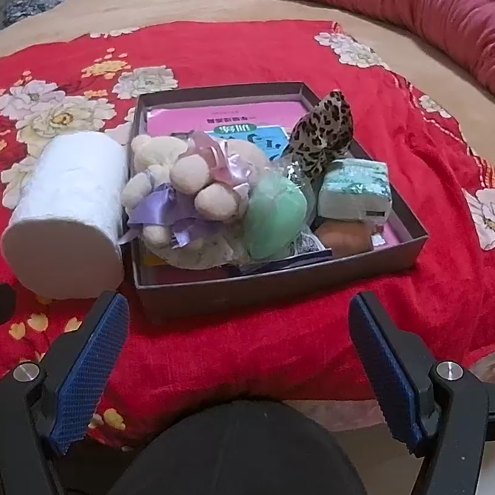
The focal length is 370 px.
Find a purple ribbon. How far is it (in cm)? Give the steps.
Pixel: (169, 207)
Edge pixels: (131, 209), (220, 223)
Size in the image = √((220 − 131)² + (223 − 209)²) = 90 px
Actual size ≈ 6.2 cm
Depth = focal length × actual size / size in the image = 370 × 6.2 / 90 = 25.5 cm
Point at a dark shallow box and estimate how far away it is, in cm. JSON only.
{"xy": [284, 273], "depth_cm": 24.4}
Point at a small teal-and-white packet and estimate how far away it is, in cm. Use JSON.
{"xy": [354, 189], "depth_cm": 25.6}
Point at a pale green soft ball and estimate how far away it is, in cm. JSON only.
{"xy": [275, 216], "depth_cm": 24.4}
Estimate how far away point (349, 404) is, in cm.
26.7
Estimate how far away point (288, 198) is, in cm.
24.6
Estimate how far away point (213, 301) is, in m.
0.247
